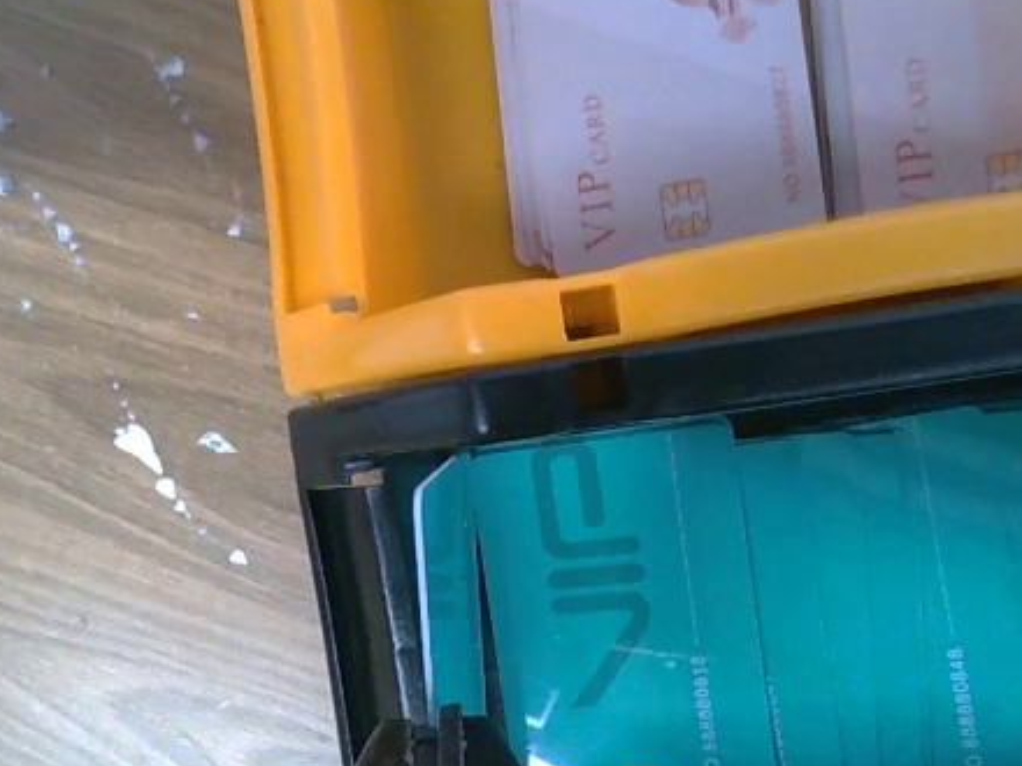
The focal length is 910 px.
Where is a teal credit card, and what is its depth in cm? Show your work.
Location: (612, 532)
Edges: (498, 661), (756, 629)
Size in the image = √((756 − 498)² + (661 − 629)²) = 260 px
Real size ≈ 5.3 cm
Depth = focal length × real size / size in the image = 910 × 5.3 / 260 = 18.6 cm
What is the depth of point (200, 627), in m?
0.210
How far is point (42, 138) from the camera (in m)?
0.210
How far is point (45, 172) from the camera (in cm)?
21.1
